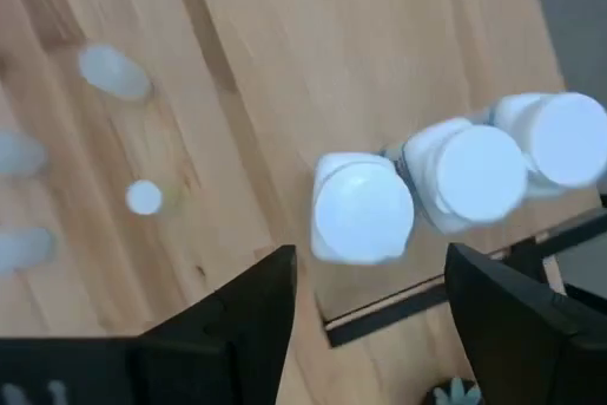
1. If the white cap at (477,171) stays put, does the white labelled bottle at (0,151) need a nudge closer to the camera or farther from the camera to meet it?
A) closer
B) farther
A) closer
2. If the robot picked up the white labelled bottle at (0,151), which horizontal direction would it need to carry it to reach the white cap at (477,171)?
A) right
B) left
A) right
